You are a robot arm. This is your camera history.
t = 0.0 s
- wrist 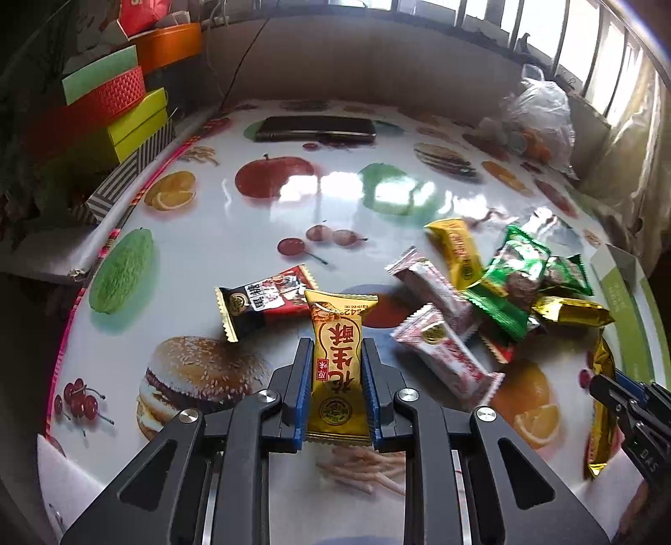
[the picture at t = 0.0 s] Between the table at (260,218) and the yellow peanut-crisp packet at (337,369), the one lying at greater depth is the table.
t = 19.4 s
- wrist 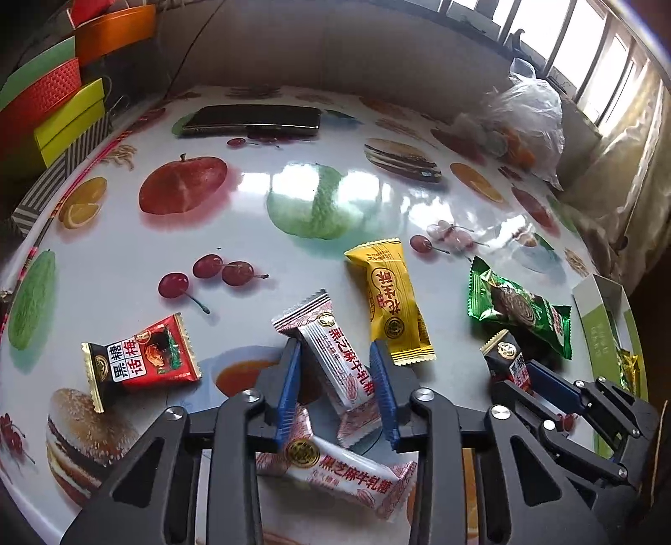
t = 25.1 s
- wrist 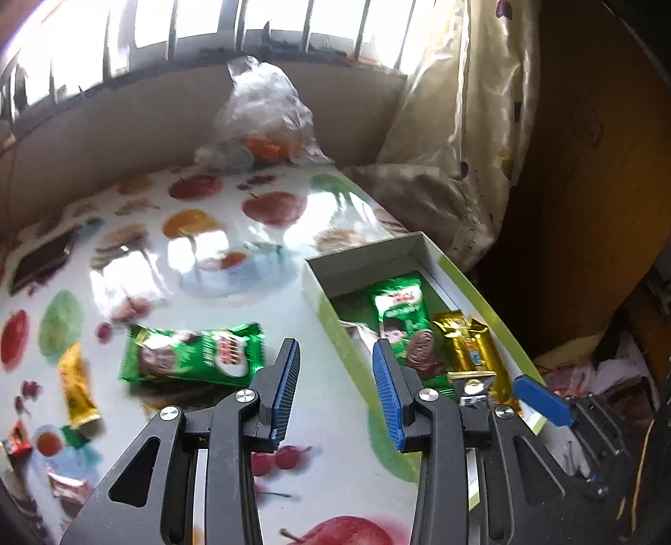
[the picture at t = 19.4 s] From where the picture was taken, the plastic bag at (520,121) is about 281 millimetres away.
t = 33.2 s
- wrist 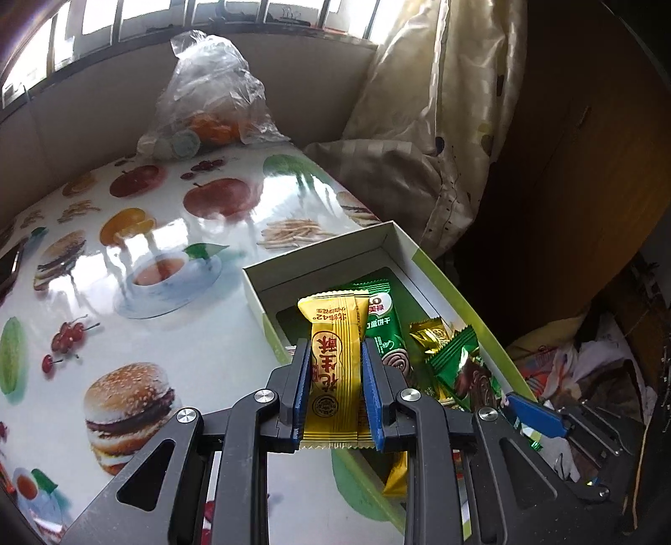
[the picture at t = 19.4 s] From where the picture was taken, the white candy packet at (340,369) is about 111 millimetres away.
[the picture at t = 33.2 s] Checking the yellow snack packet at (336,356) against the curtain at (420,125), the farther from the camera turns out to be the curtain.
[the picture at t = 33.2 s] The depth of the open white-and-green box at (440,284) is 212 millimetres.
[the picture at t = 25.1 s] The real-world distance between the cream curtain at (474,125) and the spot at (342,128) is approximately 315 millimetres.
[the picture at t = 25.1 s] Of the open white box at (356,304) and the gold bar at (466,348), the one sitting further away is the open white box.
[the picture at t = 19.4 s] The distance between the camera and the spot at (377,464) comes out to 91 millimetres.
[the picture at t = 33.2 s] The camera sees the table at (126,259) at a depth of 190 millimetres.
